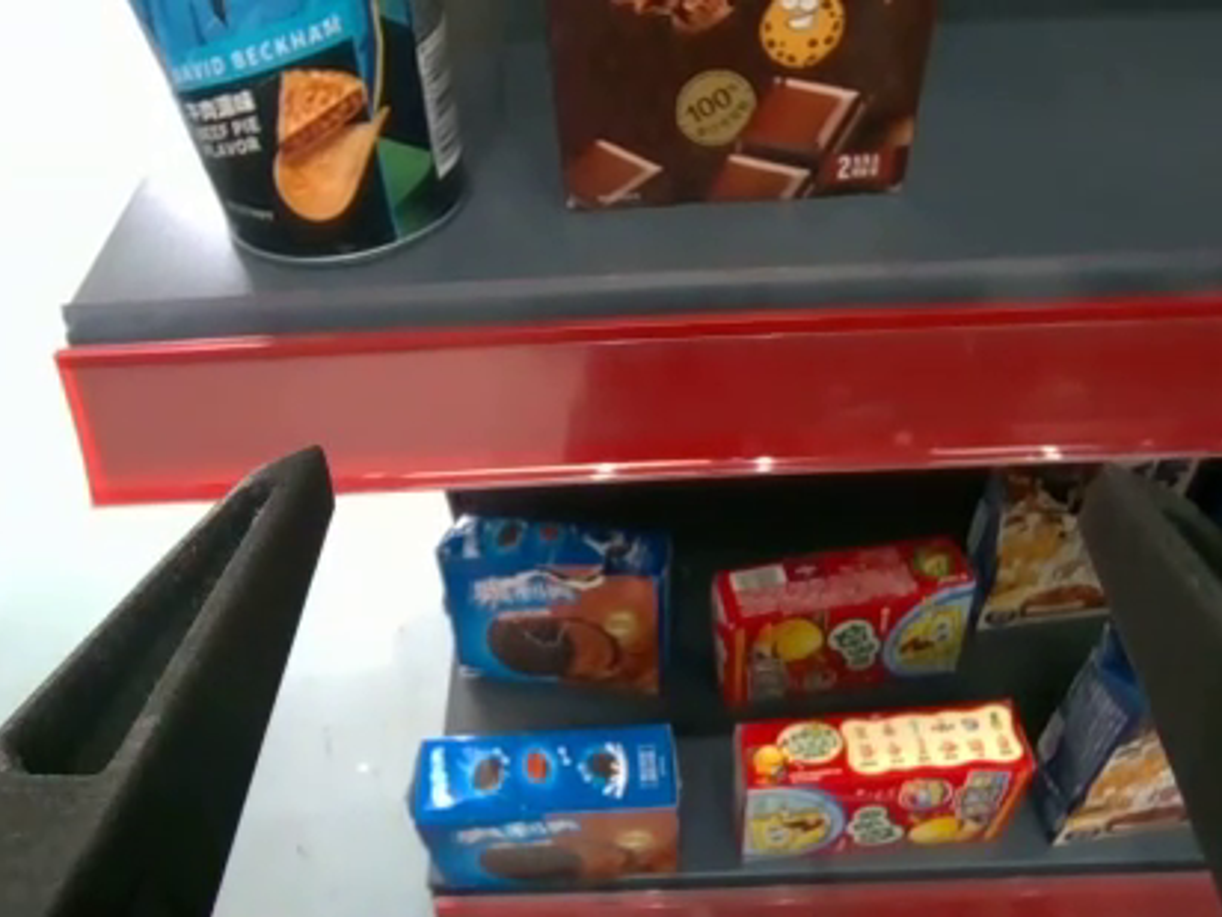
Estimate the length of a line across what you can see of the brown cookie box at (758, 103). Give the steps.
True size ≈ 8.9 cm
Endpoints: (556, 103), (917, 103)
Size in pixels = 917 - 556 = 361 px
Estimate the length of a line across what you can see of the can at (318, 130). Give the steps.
True size ≈ 6.5 cm
Endpoints: (191, 130), (458, 130)
Size in pixels = 458 - 191 = 267 px
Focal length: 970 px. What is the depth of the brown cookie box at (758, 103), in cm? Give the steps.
Depth = focal length * true size / size in pixels = 970 * 8.9 / 361 = 23.9 cm
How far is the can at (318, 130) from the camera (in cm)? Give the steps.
Depth = focal length * true size / size in pixels = 970 * 6.5 / 267 = 23.6 cm
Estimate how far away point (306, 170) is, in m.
0.24
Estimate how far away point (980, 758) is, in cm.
50.8
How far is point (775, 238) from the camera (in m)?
0.25
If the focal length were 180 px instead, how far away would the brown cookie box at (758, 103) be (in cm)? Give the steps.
Depth = focal length * true size / size in pixels = 180 * 8.9 / 361 = 4.4 cm
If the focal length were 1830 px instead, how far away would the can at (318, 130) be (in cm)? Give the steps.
Depth = focal length * true size / size in pixels = 1830 * 6.5 / 267 = 44.6 cm
